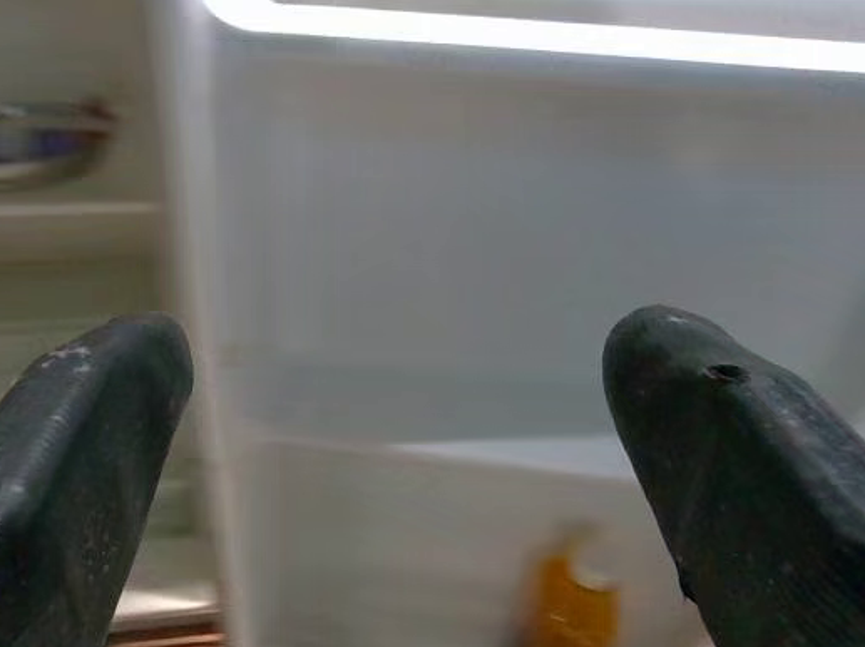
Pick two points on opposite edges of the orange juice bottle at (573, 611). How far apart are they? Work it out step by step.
Actual span ≈ 5.4 cm
Endpoints: (535, 604), (616, 620)
Span in the image = √((616 − 535)² + (620 − 604)²) = 83 px
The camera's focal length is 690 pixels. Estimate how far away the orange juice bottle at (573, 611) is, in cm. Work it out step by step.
Depth = focal length × actual span / span in the image = 690 × 5.4 / 83 = 44.9 cm
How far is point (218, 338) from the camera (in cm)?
34.5
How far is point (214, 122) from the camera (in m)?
0.269
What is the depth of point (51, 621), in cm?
6.3
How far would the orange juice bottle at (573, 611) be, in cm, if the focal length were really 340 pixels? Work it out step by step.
Depth = focal length × actual span / span in the image = 340 × 5.4 / 83 = 22.1 cm
